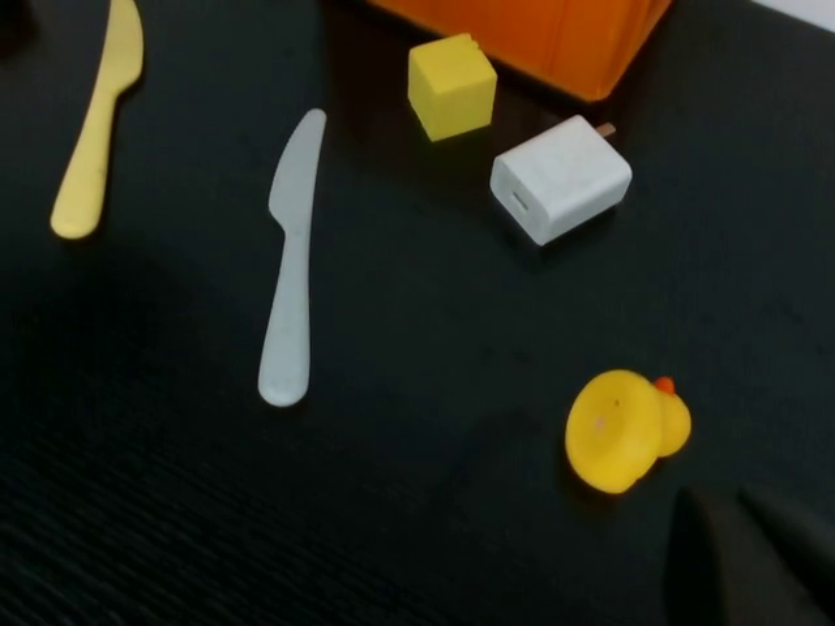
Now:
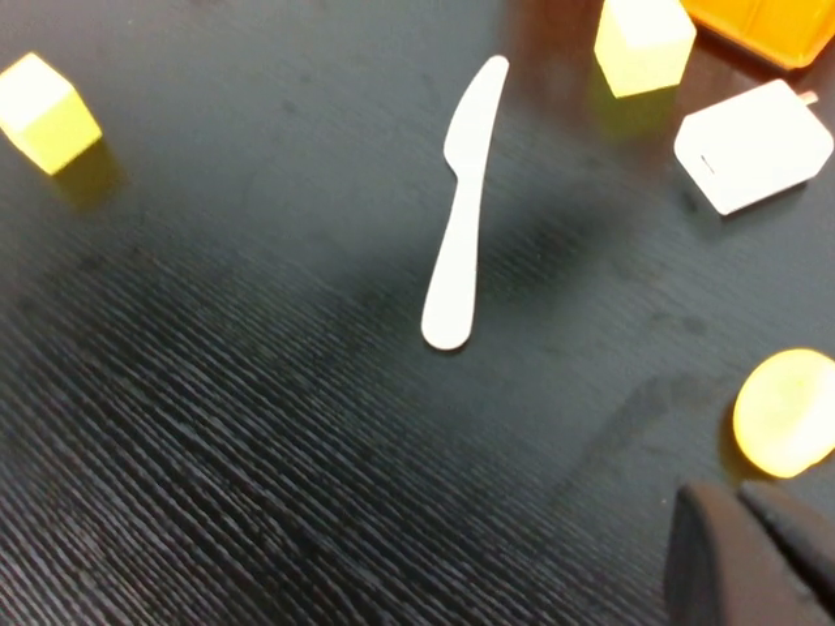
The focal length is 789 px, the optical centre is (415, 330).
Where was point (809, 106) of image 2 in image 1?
[607, 137]
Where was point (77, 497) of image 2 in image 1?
out of view
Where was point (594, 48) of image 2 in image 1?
[407, 95]
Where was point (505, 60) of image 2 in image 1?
[322, 113]
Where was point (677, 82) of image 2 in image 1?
[488, 123]
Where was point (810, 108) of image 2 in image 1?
[608, 140]
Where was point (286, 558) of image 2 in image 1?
out of view
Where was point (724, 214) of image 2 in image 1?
[542, 245]
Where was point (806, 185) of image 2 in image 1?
[615, 213]
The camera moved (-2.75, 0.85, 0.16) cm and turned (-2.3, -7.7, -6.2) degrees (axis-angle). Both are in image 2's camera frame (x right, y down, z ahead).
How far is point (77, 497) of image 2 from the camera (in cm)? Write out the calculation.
In image 1: out of view, so can't triangulate
Estimated depth ≈ 34.5 cm
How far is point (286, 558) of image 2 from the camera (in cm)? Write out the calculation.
In image 1: out of view, so can't triangulate
Estimated depth ≈ 33.0 cm
